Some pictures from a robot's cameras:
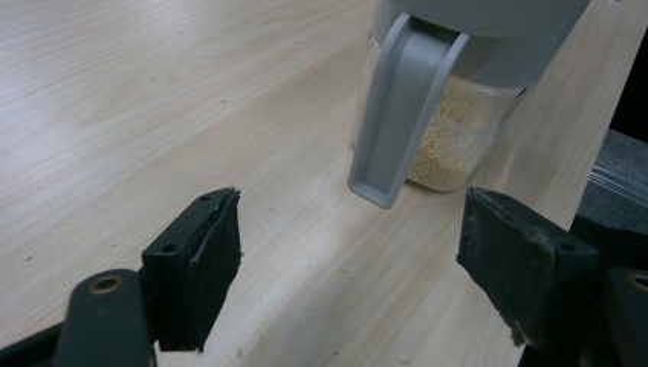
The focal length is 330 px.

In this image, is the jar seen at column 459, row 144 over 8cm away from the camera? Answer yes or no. yes
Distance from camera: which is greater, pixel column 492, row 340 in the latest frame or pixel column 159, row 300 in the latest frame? pixel column 492, row 340 in the latest frame
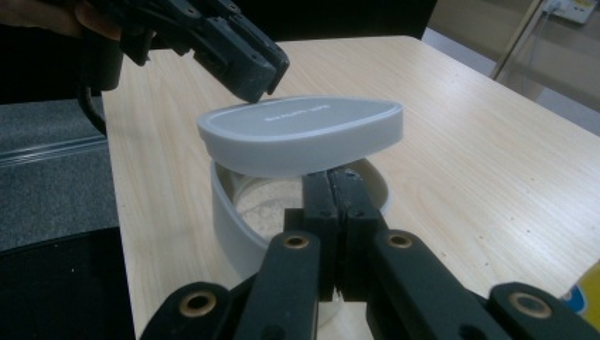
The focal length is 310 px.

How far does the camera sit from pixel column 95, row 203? 101.3cm
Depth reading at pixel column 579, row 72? 120.4cm
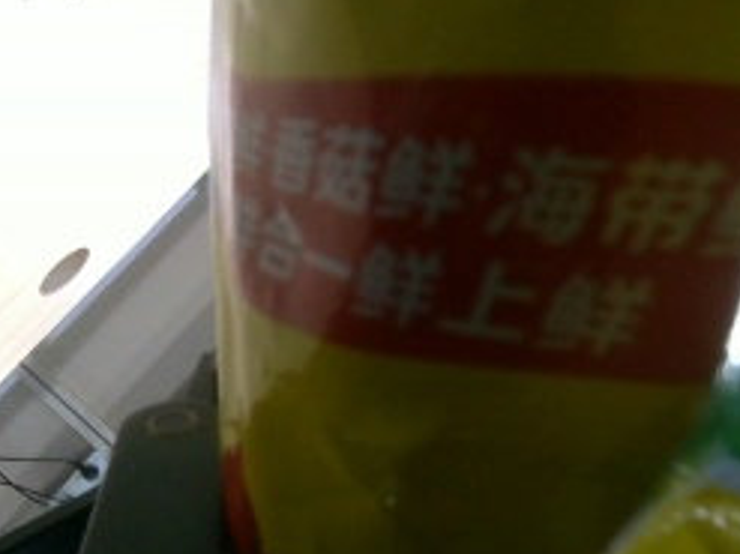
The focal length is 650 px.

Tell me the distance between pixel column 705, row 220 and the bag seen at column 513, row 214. 1.4cm
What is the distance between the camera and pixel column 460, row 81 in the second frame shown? 50.6cm
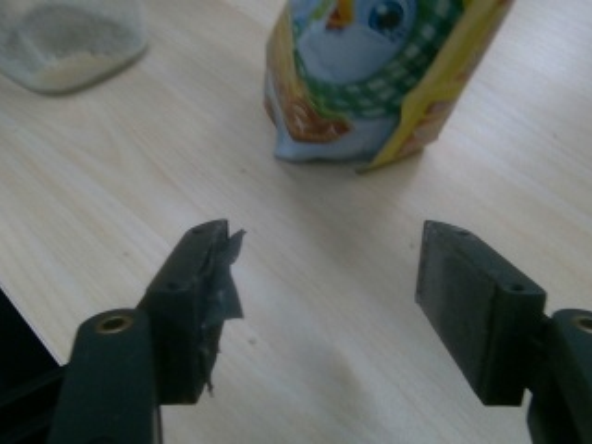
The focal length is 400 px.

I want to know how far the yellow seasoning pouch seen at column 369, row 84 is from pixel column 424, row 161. 7.0cm
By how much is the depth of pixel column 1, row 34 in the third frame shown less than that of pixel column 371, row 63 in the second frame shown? 25.2cm
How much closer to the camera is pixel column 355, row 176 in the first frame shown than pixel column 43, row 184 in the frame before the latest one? 24.8cm
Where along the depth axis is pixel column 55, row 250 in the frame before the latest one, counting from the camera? 47.6cm
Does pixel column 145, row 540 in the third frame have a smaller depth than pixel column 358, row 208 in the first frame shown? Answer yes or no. yes
